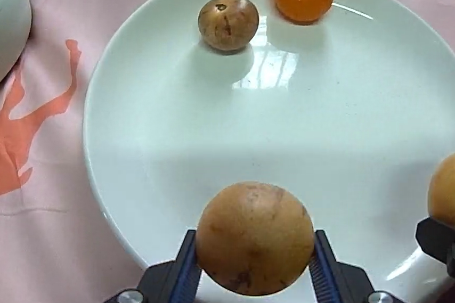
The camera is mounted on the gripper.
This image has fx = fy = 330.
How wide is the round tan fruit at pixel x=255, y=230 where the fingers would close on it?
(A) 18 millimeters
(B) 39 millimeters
B
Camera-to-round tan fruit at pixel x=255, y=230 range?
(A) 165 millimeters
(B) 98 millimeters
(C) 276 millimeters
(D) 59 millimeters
B
